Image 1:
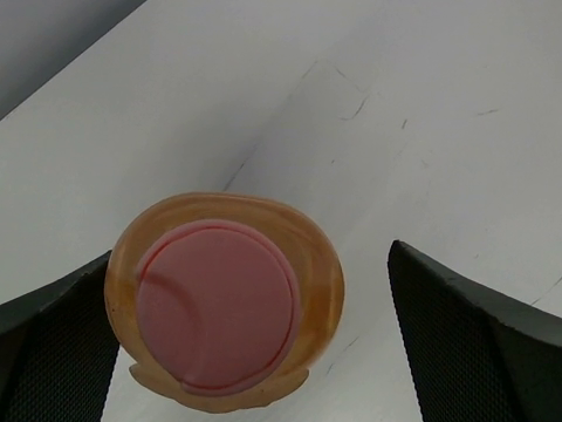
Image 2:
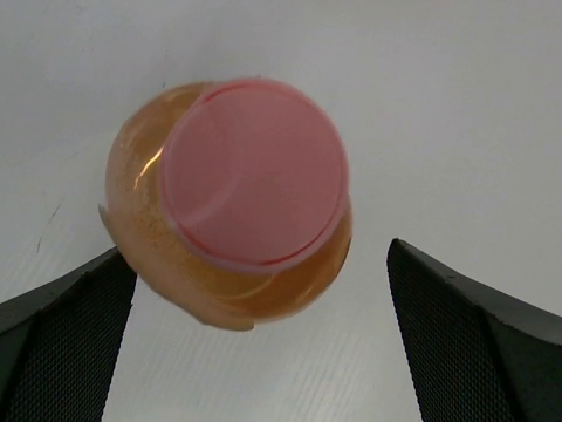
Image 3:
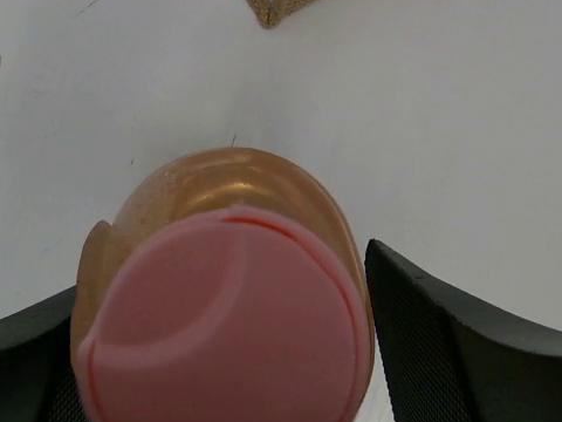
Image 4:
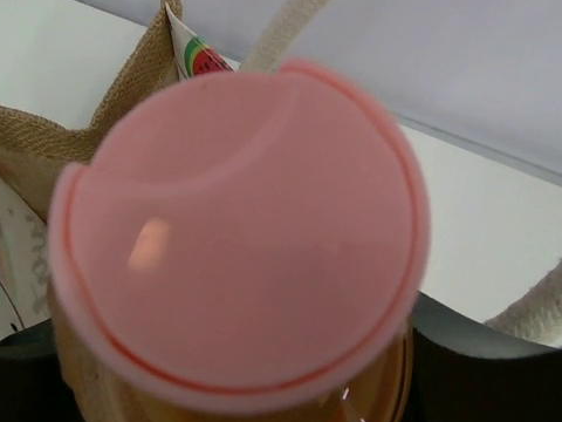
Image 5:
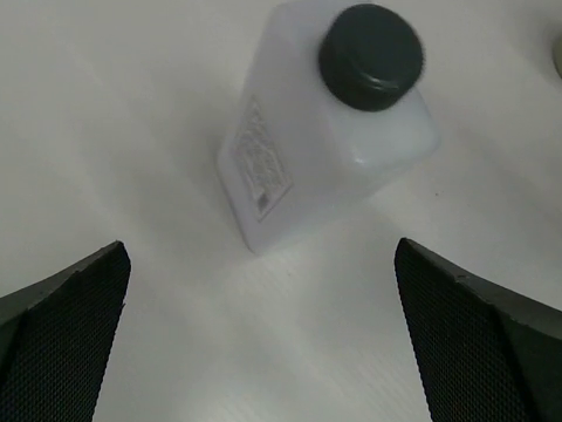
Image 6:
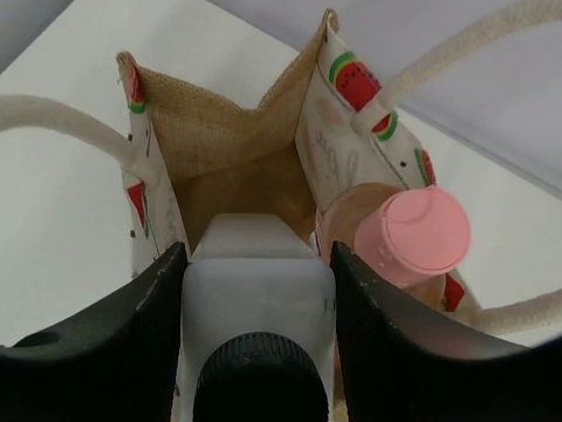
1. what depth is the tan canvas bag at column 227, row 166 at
about 32.1 cm
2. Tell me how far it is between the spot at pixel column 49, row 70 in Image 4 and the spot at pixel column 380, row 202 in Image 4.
about 34.3 cm
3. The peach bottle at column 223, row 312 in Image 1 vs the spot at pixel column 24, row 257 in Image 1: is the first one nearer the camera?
yes
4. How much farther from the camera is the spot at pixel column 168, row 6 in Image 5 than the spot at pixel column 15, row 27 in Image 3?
8.9 cm
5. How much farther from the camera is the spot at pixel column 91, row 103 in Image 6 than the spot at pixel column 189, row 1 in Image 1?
7.7 cm
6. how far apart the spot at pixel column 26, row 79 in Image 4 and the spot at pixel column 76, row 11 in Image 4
about 6.9 cm
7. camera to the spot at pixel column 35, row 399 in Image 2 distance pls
about 8.6 cm
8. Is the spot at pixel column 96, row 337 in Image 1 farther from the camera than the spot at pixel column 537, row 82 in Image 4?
no
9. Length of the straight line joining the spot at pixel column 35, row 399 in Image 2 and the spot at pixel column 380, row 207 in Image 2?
about 23.5 cm
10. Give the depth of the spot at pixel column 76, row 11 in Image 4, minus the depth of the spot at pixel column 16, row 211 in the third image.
10.7 cm
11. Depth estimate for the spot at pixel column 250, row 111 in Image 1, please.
about 29.4 cm
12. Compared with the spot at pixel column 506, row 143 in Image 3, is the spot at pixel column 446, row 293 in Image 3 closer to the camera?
yes
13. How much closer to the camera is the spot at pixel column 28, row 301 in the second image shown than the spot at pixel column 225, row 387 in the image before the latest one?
18.6 cm
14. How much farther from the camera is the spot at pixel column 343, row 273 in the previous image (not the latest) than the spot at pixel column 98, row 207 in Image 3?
7.4 cm
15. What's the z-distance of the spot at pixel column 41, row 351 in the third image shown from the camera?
about 7.3 cm
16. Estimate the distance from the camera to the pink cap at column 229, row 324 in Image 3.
about 7.2 cm
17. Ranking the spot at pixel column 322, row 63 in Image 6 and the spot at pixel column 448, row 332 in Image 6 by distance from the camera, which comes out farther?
the spot at pixel column 322, row 63 in Image 6
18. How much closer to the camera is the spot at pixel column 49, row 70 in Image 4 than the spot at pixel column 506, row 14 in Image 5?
10.2 cm
